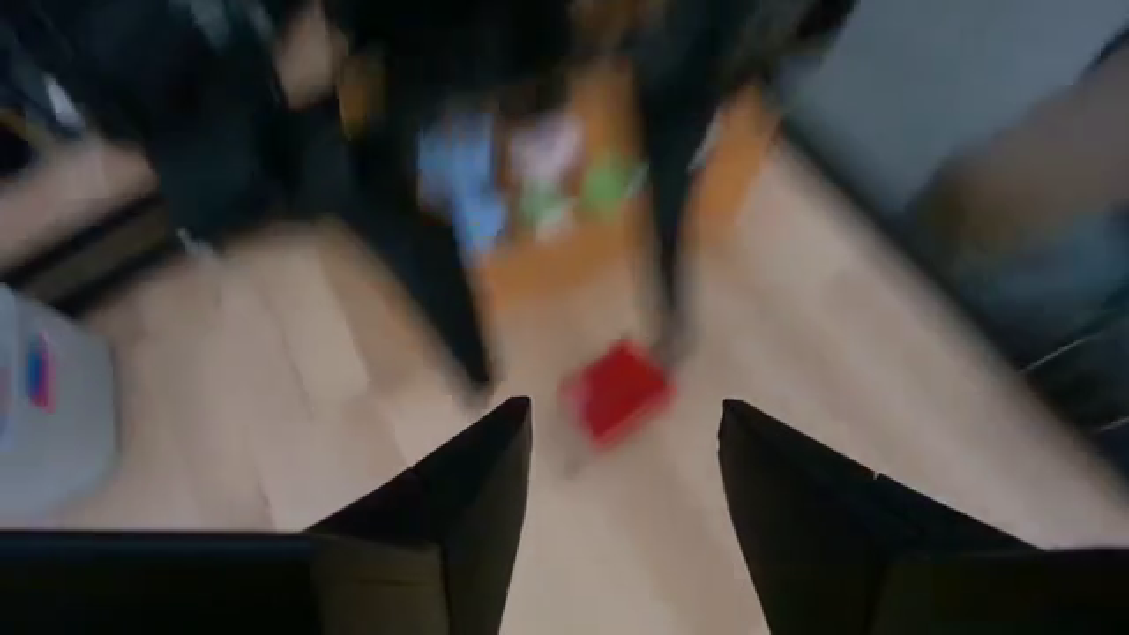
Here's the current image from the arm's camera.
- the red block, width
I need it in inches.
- 2.1 in.
